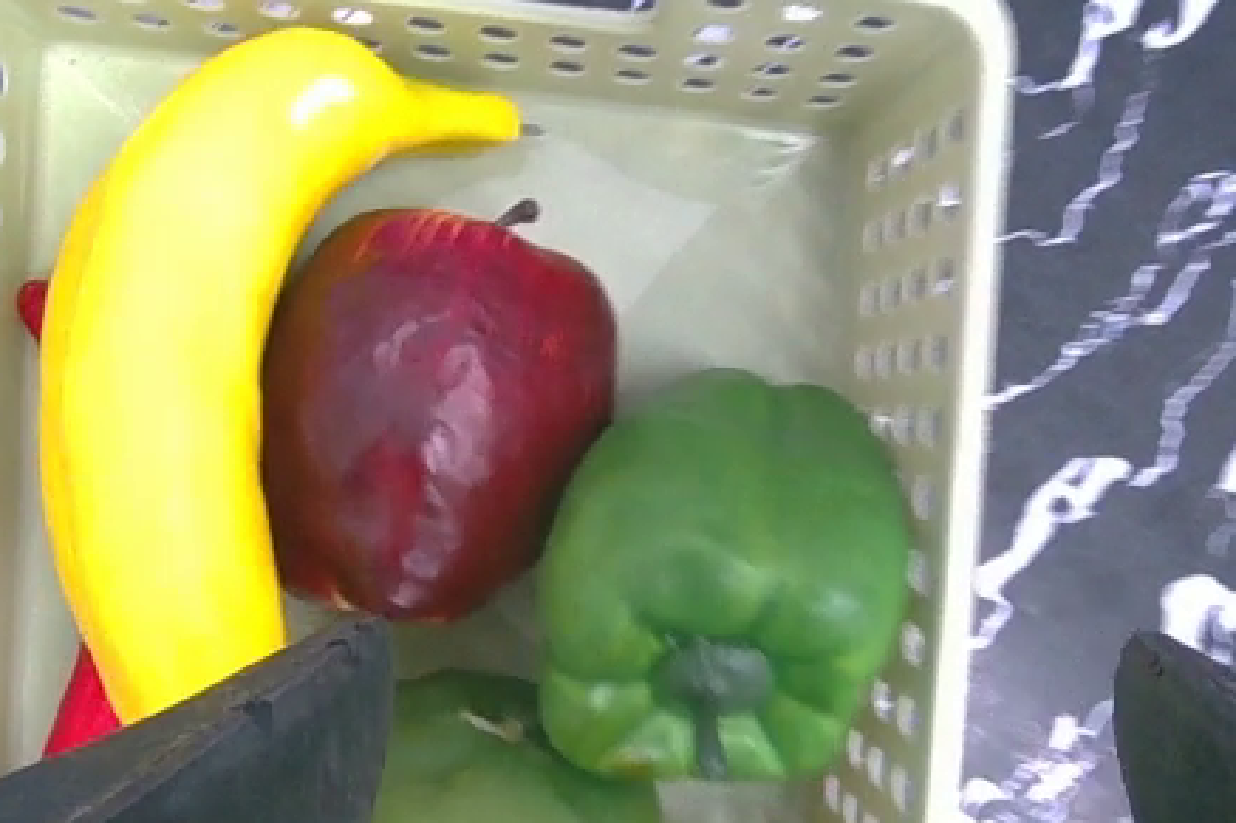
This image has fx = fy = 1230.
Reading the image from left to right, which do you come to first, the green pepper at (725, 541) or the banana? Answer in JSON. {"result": "the banana"}
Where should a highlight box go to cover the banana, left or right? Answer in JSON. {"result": "left"}
